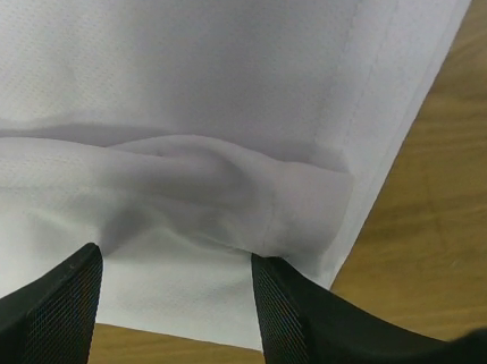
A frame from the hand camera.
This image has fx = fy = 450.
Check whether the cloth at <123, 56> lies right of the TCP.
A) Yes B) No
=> B)
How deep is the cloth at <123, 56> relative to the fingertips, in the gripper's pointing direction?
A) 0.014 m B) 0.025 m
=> A)
